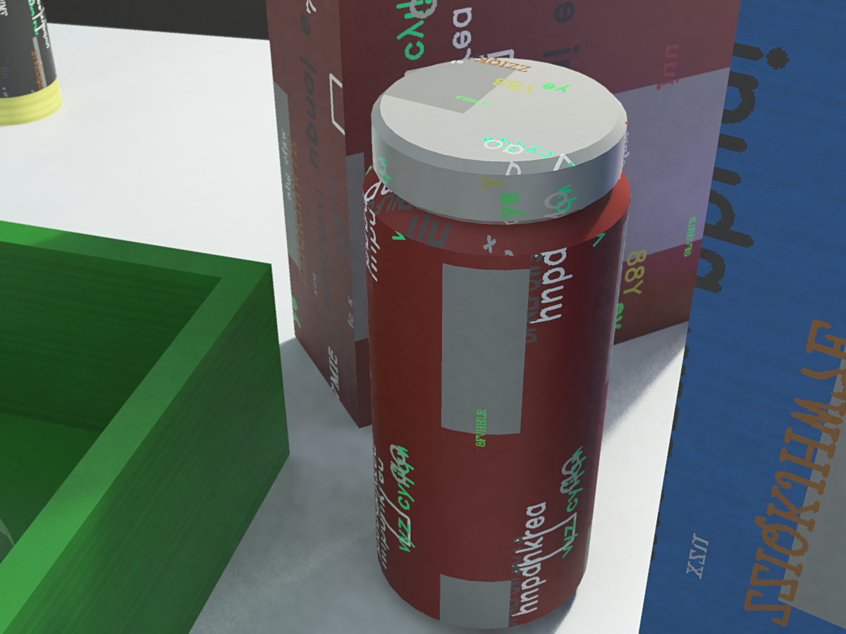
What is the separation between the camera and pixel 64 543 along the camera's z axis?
246mm

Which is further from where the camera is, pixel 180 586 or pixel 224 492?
pixel 224 492

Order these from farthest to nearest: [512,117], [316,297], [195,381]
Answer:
[316,297], [195,381], [512,117]

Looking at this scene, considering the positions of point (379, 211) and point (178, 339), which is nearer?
point (379, 211)

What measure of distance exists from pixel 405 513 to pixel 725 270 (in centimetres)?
12.2

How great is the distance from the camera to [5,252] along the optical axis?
348 millimetres

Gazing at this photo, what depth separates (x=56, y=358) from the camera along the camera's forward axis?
1.209 ft

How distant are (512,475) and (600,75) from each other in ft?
0.458

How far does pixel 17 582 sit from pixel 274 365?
12.7 cm

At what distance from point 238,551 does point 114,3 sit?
58.8cm

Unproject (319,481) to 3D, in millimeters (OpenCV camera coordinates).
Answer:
(-33, 53, 368)

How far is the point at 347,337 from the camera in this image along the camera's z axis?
14.65 inches

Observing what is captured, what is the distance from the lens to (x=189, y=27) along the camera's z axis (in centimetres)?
82.2

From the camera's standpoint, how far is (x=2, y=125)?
57.7cm

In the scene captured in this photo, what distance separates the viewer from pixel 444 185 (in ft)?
0.783

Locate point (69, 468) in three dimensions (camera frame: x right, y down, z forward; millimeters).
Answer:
(-114, 49, 369)

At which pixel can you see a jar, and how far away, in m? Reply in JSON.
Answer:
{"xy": [491, 330], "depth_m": 0.254}

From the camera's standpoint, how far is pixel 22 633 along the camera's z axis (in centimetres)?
23.4
